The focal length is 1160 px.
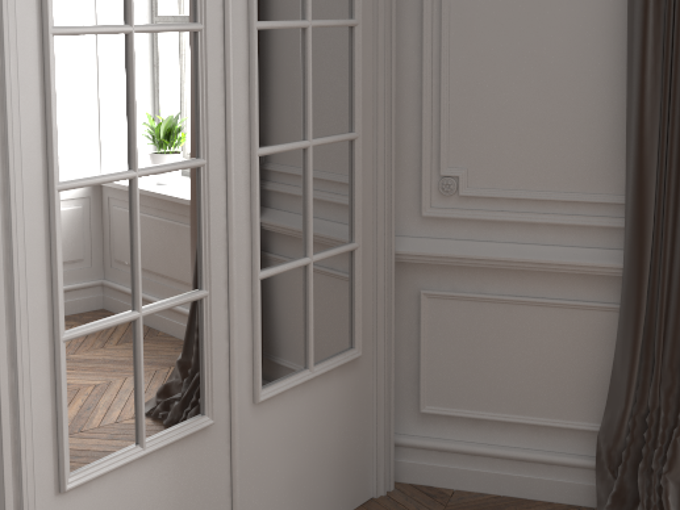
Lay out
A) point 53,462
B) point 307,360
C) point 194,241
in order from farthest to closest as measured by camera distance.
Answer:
point 307,360 → point 194,241 → point 53,462

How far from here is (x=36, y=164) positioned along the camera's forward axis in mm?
2430

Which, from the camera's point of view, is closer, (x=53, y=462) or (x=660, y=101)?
(x=53, y=462)

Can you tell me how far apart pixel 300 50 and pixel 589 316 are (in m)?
1.23

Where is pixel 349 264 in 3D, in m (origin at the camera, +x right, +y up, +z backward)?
(0.03, -0.03, -3.50)

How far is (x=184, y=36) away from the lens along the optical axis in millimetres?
2767

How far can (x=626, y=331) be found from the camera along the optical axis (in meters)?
3.47

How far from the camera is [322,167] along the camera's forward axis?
333 cm

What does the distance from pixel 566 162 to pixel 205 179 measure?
122 cm

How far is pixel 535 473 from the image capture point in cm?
374

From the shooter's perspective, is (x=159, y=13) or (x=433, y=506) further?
(x=433, y=506)

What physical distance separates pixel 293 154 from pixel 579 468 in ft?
4.51

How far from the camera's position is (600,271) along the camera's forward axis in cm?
354

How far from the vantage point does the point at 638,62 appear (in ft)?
10.8

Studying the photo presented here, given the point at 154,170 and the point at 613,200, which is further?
the point at 613,200

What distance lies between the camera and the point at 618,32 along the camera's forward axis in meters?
3.41

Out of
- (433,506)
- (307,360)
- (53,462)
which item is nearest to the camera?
(53,462)

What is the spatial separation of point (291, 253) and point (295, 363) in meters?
0.32

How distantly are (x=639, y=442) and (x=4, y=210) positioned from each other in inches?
80.7

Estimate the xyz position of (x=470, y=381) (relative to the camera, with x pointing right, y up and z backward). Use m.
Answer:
(0.42, -0.40, -3.77)

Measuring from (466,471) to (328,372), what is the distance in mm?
655

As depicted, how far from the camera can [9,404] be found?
244 cm

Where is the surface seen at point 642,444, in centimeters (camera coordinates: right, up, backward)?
(90, -56, -351)
